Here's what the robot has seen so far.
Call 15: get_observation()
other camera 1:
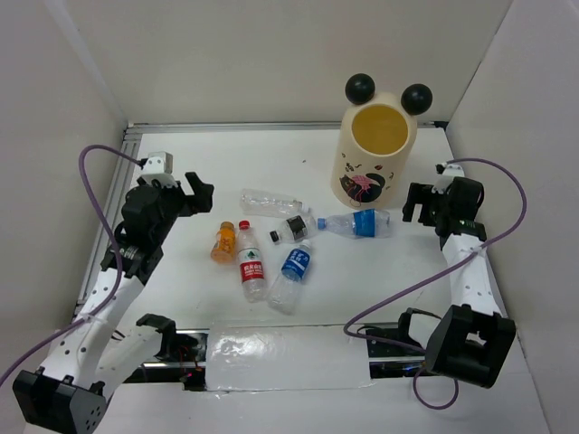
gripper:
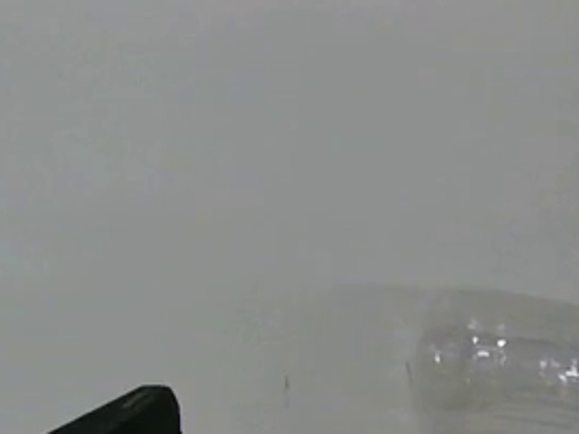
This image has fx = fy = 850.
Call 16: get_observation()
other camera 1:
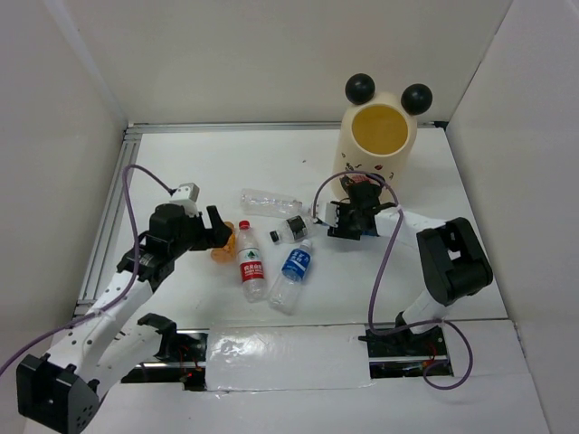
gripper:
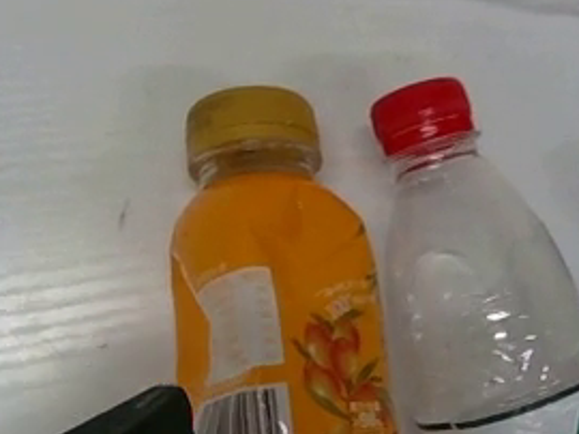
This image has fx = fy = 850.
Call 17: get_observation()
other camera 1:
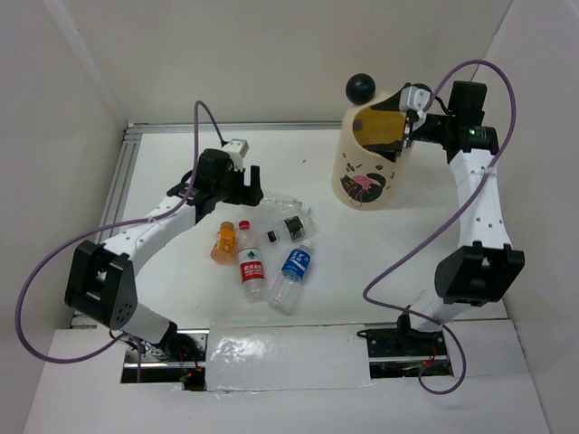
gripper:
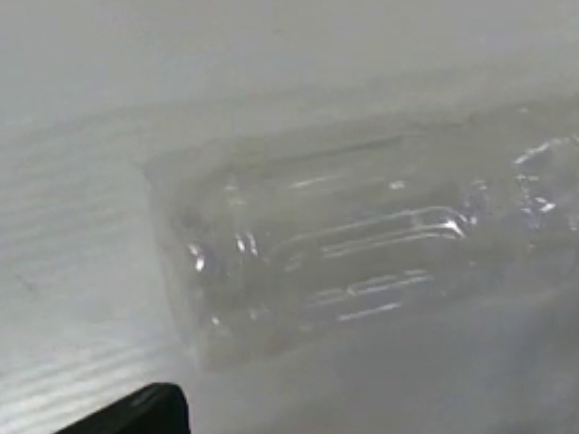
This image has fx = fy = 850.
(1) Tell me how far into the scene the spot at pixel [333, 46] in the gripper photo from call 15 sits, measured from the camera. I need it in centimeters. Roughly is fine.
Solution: About 54 cm
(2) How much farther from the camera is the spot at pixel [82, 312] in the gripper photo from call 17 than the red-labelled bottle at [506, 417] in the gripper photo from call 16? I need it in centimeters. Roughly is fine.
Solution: 5 cm
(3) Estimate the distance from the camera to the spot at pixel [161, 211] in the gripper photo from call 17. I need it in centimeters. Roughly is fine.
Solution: About 29 cm
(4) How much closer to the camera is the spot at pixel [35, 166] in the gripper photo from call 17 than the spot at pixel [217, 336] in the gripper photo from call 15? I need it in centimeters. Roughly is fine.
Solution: 14 cm
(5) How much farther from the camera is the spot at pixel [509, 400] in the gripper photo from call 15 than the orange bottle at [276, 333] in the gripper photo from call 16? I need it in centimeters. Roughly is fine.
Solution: 20 cm
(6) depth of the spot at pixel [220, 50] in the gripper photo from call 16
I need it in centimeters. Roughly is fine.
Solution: About 29 cm
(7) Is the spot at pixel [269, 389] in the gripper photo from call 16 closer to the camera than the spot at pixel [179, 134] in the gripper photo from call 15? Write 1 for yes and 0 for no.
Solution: 1
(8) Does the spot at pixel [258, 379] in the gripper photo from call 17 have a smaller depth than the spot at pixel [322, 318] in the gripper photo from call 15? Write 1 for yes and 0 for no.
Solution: 1
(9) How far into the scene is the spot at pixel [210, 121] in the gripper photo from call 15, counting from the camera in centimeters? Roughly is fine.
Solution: About 50 cm
